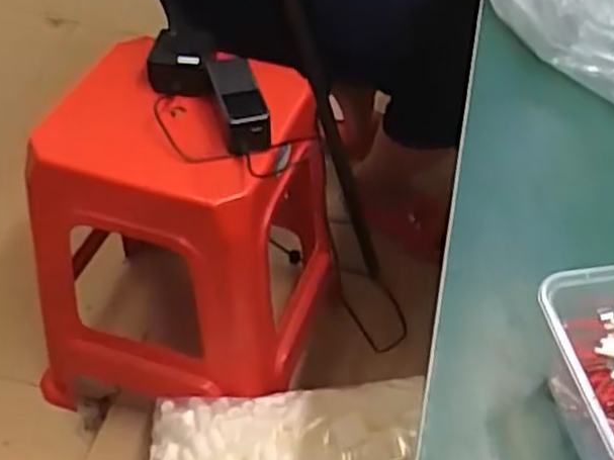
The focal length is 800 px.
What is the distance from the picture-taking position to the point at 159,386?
3.637ft

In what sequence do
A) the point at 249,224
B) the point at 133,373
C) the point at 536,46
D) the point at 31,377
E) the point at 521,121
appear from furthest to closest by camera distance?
the point at 31,377 → the point at 133,373 → the point at 249,224 → the point at 536,46 → the point at 521,121

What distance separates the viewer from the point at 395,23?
46.61 inches

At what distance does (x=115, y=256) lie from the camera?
1466mm

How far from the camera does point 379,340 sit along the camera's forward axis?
130.9 cm

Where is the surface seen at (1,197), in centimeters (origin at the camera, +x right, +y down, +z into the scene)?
(-64.7, -6.7, 169.7)

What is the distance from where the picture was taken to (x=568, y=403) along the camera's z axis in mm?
411

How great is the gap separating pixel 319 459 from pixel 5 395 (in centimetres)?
58.7

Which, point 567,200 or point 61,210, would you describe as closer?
point 567,200

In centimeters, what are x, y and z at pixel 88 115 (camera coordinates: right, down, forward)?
(-27.4, -14.2, 100.8)

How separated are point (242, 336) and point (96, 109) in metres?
0.35

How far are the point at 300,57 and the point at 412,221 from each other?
1.321 ft

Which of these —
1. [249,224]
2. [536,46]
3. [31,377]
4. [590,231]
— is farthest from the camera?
[31,377]

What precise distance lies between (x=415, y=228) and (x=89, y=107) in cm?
71.2

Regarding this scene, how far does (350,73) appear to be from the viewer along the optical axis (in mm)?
1284

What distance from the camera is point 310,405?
3.281 feet

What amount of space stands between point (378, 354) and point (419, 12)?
21.14 inches

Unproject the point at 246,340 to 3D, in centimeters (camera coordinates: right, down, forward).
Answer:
(-8.3, 15.2, 108.8)

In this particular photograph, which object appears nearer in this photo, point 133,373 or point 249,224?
point 249,224

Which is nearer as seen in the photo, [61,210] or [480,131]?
[480,131]

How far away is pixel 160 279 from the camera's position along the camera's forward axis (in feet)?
4.90

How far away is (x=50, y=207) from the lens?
3.197 feet

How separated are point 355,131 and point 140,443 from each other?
34.94 inches
